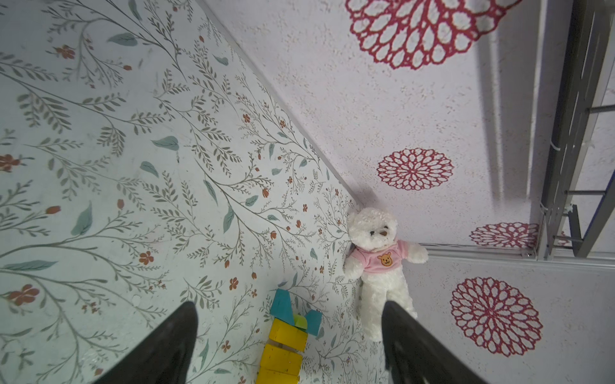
lateral gap from the fingertips to the carrot at (286, 349) (centimetres): 1.2 to the left
up-down alignment to the carrot at (286, 349), tool frame (centimetres): 32.4 down
remaining end effector advance to the carrot at (286, 349) (centimetres): 16.0
